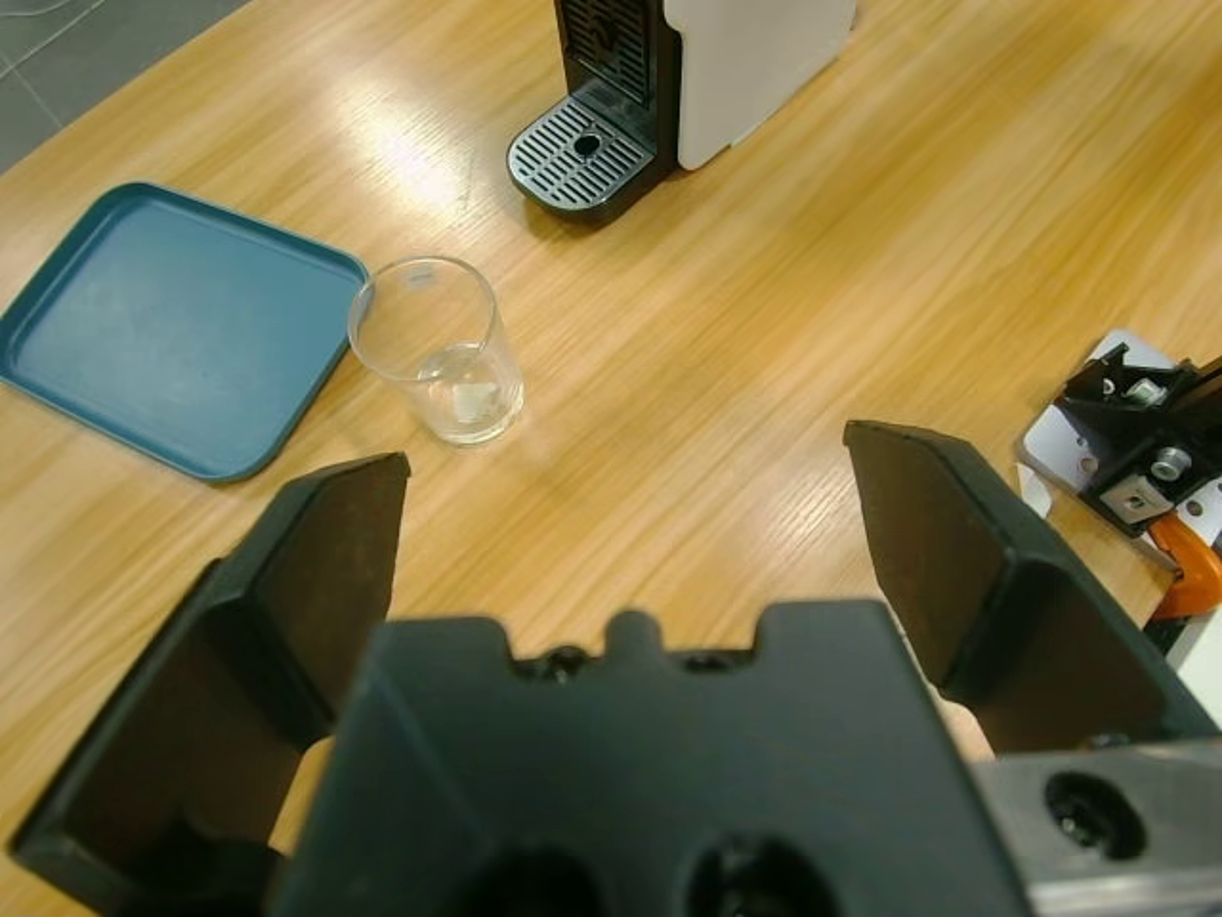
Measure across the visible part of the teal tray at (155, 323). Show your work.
Real size ≈ 17.3 cm
Edges: (119, 440), (233, 213)
Size in the image = √((233 - 119)² + (440 - 213)²) = 254 px
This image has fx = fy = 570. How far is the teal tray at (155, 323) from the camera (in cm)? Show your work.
Distance from the camera = focal length × real size / size in the image = 570 × 17.3 / 254 = 38.8 cm
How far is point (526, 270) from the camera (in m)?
0.379
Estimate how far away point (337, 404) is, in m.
0.354
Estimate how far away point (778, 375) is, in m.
0.350
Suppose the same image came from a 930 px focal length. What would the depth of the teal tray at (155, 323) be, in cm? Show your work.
Distance from the camera = focal length × real size / size in the image = 930 × 17.3 / 254 = 63.3 cm
